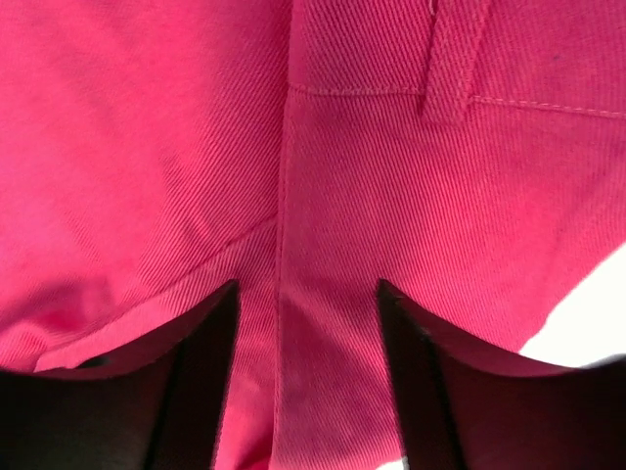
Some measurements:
Where along the depth axis is pixel 578,15, counting from the camera? No need to be exact.
Answer: I'd say 95 mm.
Is pixel 234,126 nearer than 60 mm to the camera or not? True or false?
Answer: False
Pixel 480,132 is how far from the camera? No need to be exact.
Answer: 117 mm from the camera.
From where this photo was taken, how far away is pixel 346,229? No need to be exact.
Answer: Roughly 140 mm from the viewpoint.
distance from camera to pixel 570,270? No need to be exact.
Answer: I'd estimate 148 mm.
What's the camera's distance to pixel 467,446? No need to be exact.
Answer: It's roughly 66 mm from the lens.
Find the distance between pixel 439,360 and the camera. No need to be exact.
Answer: About 77 mm.
